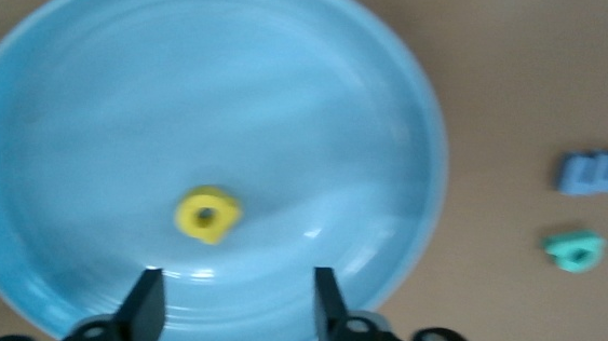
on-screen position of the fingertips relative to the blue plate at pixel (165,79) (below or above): below
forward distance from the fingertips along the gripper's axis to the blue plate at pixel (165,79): 1.2 cm
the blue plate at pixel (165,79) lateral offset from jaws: left: 3.0 cm
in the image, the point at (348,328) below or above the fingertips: below
